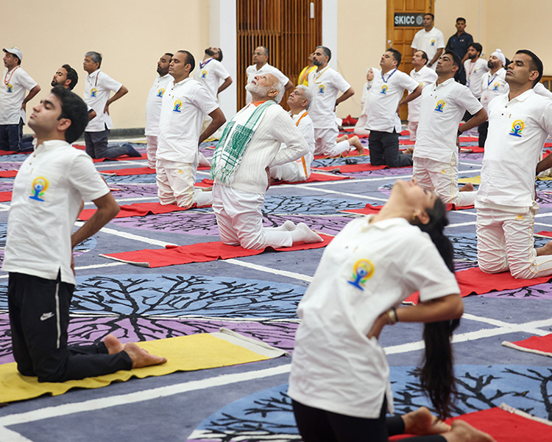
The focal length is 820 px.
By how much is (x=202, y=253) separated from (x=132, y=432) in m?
3.06

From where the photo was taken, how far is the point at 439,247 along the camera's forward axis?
8.05ft

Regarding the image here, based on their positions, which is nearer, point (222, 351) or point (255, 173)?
point (222, 351)

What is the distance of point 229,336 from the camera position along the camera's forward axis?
4.05 m

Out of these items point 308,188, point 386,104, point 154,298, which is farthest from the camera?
point 386,104

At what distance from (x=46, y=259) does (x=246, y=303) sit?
1618mm

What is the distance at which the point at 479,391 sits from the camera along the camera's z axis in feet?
10.9

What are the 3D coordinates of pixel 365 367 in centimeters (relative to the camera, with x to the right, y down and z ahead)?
(25, 41, 231)

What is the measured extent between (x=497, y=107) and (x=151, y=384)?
3087 millimetres

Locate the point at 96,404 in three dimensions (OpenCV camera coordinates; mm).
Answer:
(-701, 712, 3191)

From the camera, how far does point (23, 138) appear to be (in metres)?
14.1

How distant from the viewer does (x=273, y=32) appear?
55.0ft

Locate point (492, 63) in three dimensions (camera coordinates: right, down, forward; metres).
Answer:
(3.31, -2.41, 12.57)

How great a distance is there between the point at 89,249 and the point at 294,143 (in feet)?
5.80

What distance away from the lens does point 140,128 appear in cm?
1611

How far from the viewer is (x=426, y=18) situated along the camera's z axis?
18.3 m

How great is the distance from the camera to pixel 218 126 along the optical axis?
25.5ft

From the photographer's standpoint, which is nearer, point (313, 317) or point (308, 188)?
point (313, 317)

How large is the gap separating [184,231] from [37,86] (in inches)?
270

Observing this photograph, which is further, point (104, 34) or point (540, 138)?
point (104, 34)

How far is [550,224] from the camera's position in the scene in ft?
23.6

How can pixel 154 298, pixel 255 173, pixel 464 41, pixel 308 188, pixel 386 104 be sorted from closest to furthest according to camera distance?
pixel 154 298
pixel 255 173
pixel 308 188
pixel 386 104
pixel 464 41

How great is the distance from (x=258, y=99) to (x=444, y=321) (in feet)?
12.7
